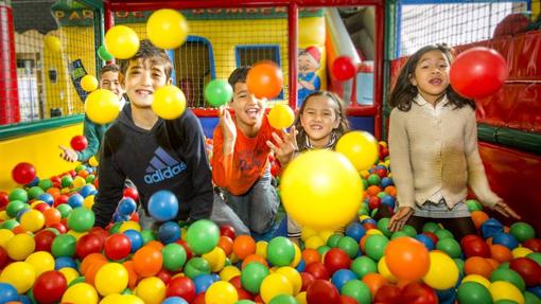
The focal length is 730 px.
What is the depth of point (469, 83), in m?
1.134
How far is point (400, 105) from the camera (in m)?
1.669
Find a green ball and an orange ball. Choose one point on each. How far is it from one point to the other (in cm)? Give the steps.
Green ball: pixel (203, 236), depth ~ 129.9 cm
Orange ball: pixel (407, 258), depth ~ 112.3 cm
Offset across the image ~ 33.3 cm
Depth offset = 129.9 - 112.3 = 17.6 cm
Total distance = sqrt(offset across the image**2 + depth offset**2) = sqrt(33.3**2 + 17.6**2) = 37.7 cm
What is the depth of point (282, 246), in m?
1.365
